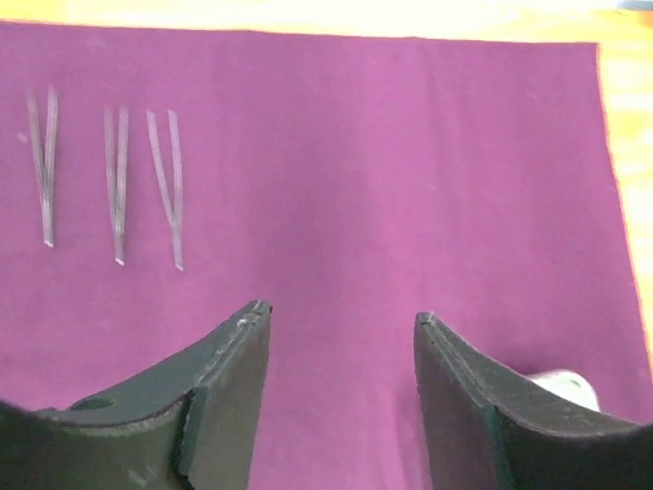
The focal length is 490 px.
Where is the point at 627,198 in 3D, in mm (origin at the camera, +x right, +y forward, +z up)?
(327, 518, 51)

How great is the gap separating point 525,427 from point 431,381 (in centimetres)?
5.6

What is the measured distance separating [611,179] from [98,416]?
0.572 m

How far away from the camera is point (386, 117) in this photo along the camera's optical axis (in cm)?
46.8

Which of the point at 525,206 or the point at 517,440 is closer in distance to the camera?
the point at 517,440

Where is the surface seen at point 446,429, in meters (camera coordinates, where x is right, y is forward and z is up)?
(0.024, 0.097, -0.037)

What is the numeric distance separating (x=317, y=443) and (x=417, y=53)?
379mm

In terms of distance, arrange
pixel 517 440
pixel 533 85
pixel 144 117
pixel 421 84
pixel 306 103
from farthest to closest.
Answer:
pixel 533 85 > pixel 421 84 > pixel 306 103 > pixel 144 117 > pixel 517 440

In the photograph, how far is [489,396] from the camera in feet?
0.260

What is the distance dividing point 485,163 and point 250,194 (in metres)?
0.235

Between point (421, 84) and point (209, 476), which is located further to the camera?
point (421, 84)

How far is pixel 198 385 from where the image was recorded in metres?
0.084

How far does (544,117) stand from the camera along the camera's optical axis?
1.675 feet

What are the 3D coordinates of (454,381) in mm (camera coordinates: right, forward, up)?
(24, 90, -25)

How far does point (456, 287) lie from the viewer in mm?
453

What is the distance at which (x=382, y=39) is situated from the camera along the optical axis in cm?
48.3

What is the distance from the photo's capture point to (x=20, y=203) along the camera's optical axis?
383 mm

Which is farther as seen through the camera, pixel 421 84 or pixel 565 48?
pixel 565 48

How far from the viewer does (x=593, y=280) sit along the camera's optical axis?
48.8 centimetres

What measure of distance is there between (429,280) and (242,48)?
0.271 meters

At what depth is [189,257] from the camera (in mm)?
405

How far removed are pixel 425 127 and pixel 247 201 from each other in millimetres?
188

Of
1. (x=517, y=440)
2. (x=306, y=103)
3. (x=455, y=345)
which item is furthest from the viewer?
(x=306, y=103)
